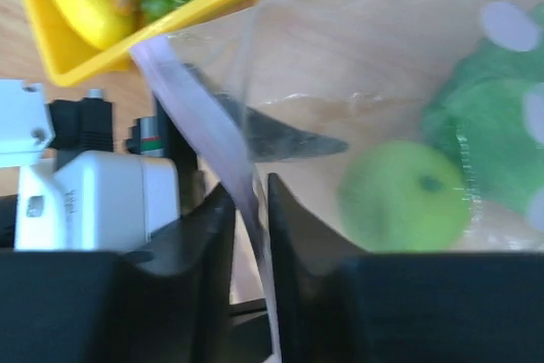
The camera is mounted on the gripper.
1. For the fruit near (84, 4) to come early in a sideways sweep across the picture, which side should the sweep start on, left or right?
left
2. Left or right: which direction should I push the yellow tray near (58, 48) to close its gap with the photo's centre line?
right
